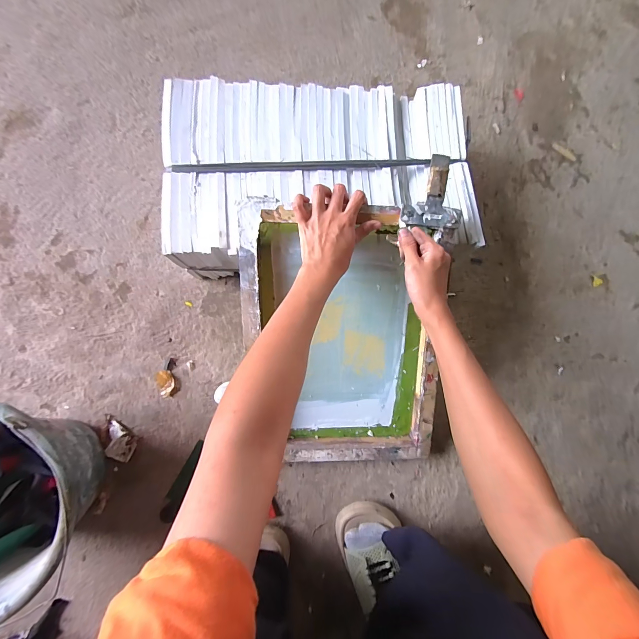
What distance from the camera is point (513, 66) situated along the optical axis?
65.3 cm

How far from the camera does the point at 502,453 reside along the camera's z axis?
11.29 inches

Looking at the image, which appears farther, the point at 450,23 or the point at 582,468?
the point at 450,23

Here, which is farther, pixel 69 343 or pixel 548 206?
pixel 548 206

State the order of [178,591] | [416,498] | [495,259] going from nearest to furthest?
[178,591] < [416,498] < [495,259]

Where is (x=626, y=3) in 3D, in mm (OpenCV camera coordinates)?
(710, -731, 679)

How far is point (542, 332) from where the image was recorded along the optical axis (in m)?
0.59

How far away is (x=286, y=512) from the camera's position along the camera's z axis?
529 millimetres

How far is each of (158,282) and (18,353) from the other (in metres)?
0.25

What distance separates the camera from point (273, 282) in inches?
17.87

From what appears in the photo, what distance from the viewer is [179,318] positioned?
0.56 metres

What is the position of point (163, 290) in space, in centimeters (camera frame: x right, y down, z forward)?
(-27.9, -5.3, 56.1)

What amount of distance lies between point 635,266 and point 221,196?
31.58 inches

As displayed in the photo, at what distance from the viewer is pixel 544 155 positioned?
630mm

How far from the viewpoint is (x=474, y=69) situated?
642mm

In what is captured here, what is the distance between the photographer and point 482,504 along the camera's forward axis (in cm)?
29.3

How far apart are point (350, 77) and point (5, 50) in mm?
670

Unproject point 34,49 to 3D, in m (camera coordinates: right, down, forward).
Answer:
(-0.553, -0.525, 0.604)

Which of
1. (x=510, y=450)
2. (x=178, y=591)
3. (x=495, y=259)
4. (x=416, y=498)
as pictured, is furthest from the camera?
(x=495, y=259)

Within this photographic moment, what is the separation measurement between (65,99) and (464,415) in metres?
0.87

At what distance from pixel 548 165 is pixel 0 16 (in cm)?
113.7

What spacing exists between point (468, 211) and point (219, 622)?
20.03 inches

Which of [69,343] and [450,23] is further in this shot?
[450,23]
